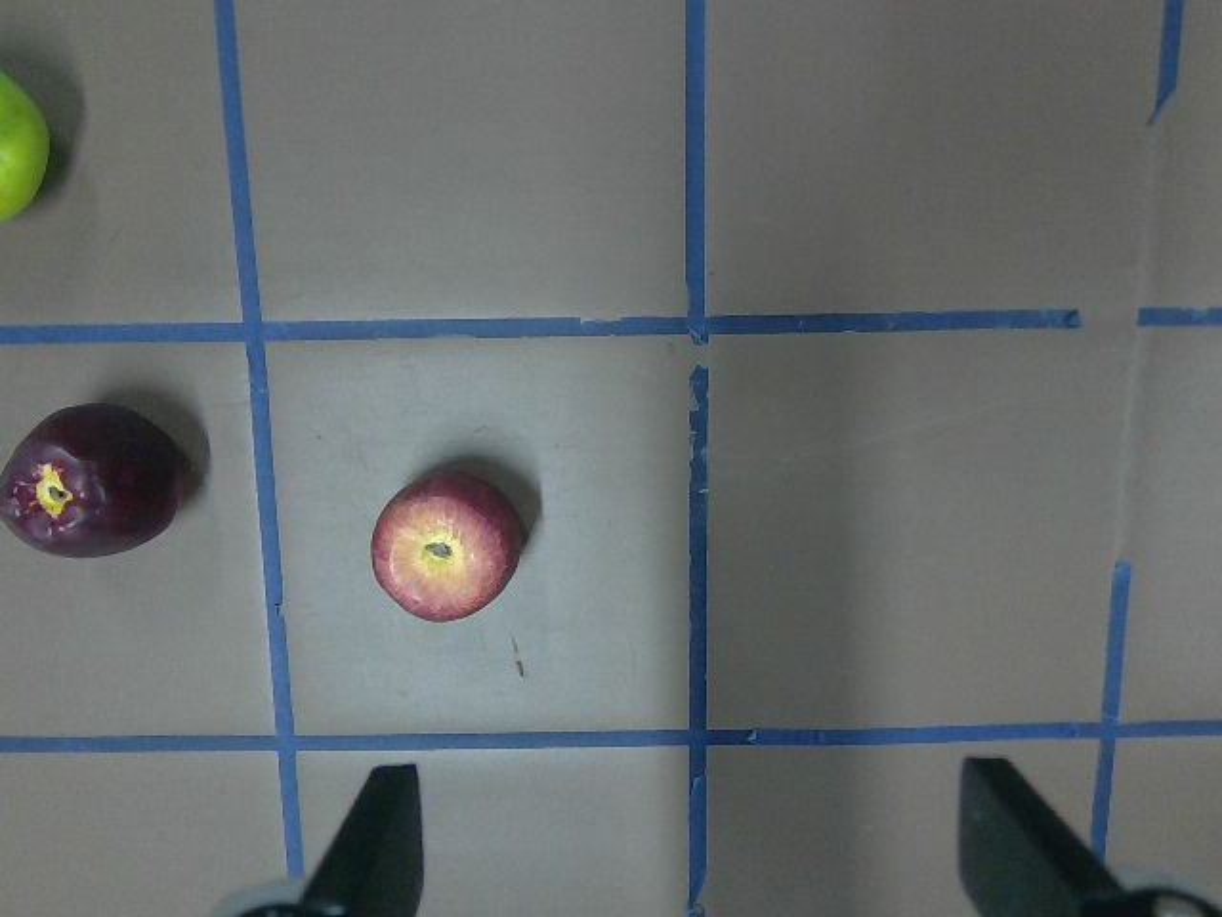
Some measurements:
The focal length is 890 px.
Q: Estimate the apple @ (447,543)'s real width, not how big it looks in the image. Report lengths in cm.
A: 7.5 centimeters.
